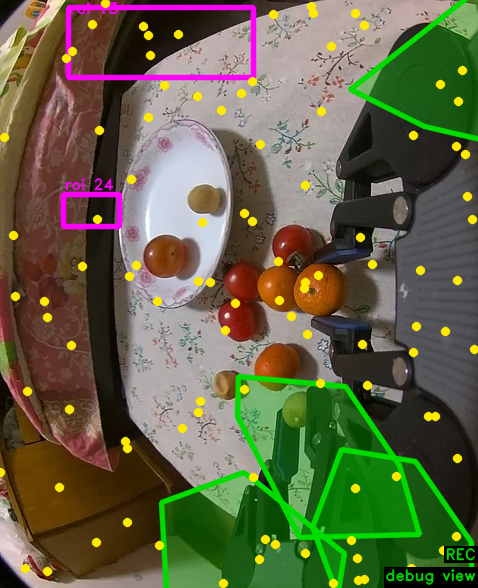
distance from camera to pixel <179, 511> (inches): 30.8
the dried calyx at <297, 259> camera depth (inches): 6.9
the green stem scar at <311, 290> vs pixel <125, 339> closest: green stem scar at <311, 290>
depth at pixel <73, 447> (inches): 14.2
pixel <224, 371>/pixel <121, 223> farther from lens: pixel <121, 223>
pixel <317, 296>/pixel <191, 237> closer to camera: pixel <317, 296>
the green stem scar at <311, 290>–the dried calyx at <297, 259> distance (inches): 1.6
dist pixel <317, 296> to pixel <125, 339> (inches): 13.5
